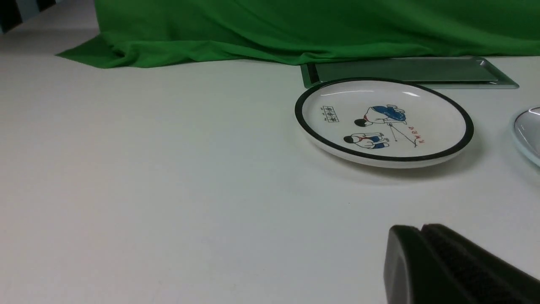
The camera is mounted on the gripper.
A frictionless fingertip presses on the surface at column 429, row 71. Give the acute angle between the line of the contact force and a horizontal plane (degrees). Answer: About 89°.
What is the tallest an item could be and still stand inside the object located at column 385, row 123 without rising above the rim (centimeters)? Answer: About 1.8 centimetres.
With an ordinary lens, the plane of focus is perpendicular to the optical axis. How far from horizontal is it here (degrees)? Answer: About 56°.
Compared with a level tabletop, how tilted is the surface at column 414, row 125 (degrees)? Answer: About 2°.
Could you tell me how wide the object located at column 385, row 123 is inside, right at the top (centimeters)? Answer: About 17.8 centimetres.
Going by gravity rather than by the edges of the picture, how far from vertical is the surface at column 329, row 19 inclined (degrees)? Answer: About 1°.
